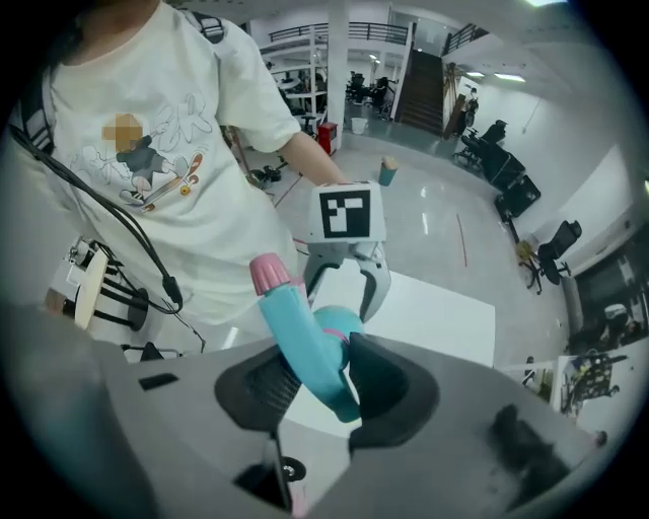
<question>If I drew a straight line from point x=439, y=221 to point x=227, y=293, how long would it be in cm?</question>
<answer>approximately 245.6 centimetres</answer>
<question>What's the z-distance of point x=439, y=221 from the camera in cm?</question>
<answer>approximately 184.7 centimetres</answer>
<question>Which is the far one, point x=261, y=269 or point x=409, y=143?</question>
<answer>point x=409, y=143</answer>
